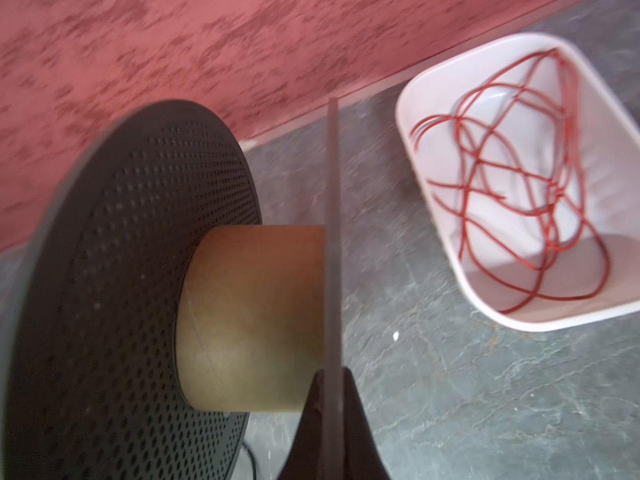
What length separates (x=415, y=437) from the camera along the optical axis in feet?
0.817

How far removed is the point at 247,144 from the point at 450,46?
31.1cm

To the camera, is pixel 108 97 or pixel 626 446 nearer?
pixel 626 446

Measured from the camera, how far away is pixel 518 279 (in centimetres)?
25.2

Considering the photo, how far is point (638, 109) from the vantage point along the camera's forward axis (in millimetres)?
260

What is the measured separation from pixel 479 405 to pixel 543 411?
0.160 feet

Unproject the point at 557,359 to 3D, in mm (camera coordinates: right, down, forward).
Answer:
(209, 98, 232)

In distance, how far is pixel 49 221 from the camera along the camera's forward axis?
0.063 meters

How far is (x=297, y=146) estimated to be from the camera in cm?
37.1

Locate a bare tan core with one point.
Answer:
(252, 316)

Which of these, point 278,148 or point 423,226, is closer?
point 423,226

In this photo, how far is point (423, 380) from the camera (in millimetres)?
258

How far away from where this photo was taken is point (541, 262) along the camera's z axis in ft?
0.821

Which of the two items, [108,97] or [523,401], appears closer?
[523,401]

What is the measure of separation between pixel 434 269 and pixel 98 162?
0.911 ft

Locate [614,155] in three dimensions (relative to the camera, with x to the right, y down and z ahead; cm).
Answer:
(24.6, -6.7, 21.6)

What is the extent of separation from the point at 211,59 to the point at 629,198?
1.364 ft

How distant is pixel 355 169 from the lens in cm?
33.6
